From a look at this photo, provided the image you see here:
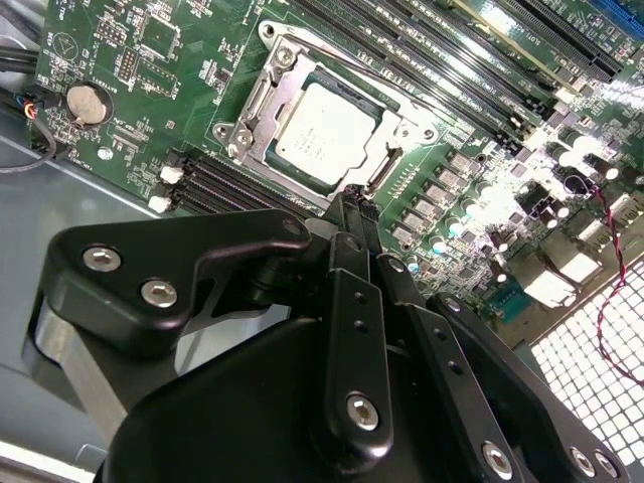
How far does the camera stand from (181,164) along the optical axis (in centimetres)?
21.0

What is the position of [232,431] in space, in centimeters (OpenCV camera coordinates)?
(-1.3, 2.9, 6.0)

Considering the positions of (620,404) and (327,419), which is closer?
(327,419)

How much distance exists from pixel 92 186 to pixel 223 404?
0.207 m

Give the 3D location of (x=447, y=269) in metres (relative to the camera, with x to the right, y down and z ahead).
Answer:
(0.079, 0.019, 0.250)

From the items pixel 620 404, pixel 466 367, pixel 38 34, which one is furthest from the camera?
pixel 38 34

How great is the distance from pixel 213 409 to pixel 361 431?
0.023 m

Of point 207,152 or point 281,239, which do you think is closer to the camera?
point 281,239

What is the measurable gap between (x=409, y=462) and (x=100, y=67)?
0.223 m

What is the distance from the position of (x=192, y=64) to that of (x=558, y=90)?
0.171 meters

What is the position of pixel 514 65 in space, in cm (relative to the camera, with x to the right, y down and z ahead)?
(9.1, -8.2, 18.6)

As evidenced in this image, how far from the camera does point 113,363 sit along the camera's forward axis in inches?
2.62

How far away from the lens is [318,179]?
8.67 inches

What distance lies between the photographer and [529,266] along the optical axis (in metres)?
0.226

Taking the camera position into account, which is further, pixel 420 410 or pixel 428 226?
pixel 428 226

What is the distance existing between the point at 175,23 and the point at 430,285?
204mm

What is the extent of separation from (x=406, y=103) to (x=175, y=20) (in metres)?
0.118

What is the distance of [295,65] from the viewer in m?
0.188

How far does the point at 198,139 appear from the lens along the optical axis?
0.216 m

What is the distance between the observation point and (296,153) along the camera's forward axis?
0.208 m

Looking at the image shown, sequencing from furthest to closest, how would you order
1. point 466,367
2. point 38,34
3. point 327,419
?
point 38,34, point 466,367, point 327,419

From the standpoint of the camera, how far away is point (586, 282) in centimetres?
21.4

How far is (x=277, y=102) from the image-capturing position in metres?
0.196
